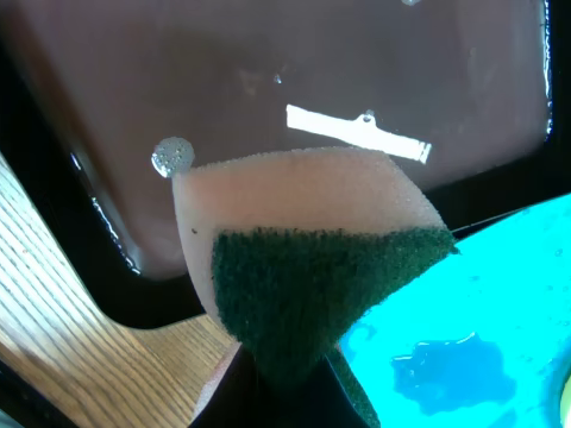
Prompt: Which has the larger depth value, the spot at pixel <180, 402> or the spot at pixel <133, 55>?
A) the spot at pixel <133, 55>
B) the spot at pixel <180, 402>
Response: B) the spot at pixel <180, 402>

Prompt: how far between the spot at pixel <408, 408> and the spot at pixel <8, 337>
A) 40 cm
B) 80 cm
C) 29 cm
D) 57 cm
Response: C) 29 cm

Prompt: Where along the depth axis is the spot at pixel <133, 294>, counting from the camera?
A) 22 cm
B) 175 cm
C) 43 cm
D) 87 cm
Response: A) 22 cm

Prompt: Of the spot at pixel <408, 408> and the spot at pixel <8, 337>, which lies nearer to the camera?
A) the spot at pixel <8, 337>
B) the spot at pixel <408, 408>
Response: A) the spot at pixel <8, 337>

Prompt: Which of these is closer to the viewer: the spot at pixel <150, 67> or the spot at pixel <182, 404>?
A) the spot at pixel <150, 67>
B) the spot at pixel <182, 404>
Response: A) the spot at pixel <150, 67>

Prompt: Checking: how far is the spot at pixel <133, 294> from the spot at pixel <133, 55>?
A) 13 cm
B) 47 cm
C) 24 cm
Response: A) 13 cm

